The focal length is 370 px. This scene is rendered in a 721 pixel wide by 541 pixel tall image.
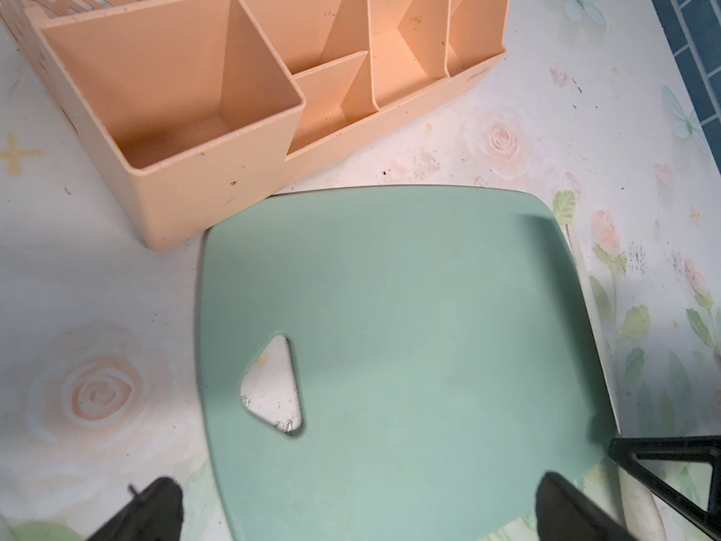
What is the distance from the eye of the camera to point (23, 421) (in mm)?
180

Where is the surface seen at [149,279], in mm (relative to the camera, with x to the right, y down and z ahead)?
(-124, 5, 216)

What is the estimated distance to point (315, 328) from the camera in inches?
9.76

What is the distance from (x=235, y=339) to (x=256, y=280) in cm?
3.8

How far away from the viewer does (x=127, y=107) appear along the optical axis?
7.63 inches

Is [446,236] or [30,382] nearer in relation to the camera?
[30,382]

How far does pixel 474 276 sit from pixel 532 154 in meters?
0.163

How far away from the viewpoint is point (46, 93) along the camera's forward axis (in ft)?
0.707

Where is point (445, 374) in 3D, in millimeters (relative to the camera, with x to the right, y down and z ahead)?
(64, 74, 279)

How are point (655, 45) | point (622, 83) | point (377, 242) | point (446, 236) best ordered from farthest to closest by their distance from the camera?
point (655, 45) > point (622, 83) > point (446, 236) > point (377, 242)

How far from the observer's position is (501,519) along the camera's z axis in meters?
0.269

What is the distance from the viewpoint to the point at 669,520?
1.104 ft

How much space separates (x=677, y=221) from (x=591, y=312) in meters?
0.238

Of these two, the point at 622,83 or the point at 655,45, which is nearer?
the point at 622,83

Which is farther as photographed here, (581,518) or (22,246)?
(22,246)

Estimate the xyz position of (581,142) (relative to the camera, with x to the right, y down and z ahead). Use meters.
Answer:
(0.257, -0.139, 0.426)

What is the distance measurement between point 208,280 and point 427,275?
0.162 m

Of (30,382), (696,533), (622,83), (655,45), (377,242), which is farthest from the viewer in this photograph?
(655,45)

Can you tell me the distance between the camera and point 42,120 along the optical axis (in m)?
0.213

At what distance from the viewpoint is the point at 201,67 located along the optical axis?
20.1cm

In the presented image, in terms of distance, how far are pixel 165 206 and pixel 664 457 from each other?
1.205 ft

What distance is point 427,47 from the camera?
0.948 ft

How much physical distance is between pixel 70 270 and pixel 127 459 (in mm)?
101
